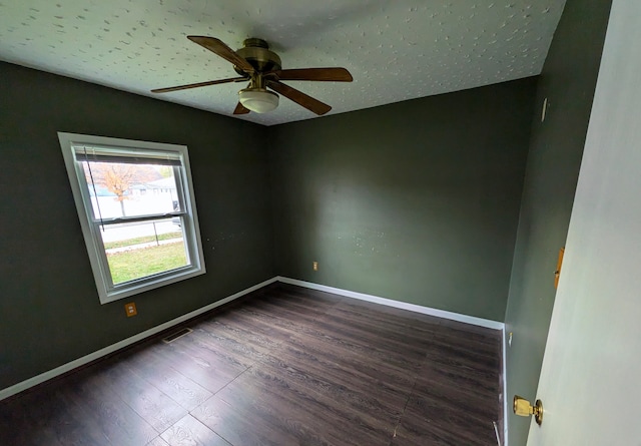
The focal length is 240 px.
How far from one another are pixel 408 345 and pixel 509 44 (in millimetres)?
2386

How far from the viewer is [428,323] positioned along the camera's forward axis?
2.57 m

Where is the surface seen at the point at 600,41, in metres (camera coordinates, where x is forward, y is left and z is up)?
(0.60, -0.69, 0.45)

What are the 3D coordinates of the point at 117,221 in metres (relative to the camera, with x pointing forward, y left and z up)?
(2.17, 1.83, 0.01)

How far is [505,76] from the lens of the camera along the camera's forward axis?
1.97 meters

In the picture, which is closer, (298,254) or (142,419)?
(142,419)

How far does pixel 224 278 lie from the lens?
312 cm

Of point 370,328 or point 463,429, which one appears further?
point 370,328

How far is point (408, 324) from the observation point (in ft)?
8.39

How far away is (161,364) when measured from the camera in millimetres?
2066

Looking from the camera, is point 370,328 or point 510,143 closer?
point 510,143

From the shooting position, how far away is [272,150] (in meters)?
3.52

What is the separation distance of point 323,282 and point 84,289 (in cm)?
248

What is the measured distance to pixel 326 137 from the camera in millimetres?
3068

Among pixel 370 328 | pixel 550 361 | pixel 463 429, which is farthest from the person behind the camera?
pixel 370 328

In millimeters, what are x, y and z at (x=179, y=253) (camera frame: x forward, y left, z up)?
(2730, 1593, -340)

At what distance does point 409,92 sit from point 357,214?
1.40 m

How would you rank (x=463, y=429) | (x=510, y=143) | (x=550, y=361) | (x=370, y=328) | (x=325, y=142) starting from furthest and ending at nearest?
1. (x=325, y=142)
2. (x=370, y=328)
3. (x=510, y=143)
4. (x=463, y=429)
5. (x=550, y=361)

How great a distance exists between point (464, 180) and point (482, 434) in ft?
6.43

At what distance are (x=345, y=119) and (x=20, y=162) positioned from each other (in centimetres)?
282

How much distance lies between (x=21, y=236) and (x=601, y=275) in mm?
2933

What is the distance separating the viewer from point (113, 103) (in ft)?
6.89

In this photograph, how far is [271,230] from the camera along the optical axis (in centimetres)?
376
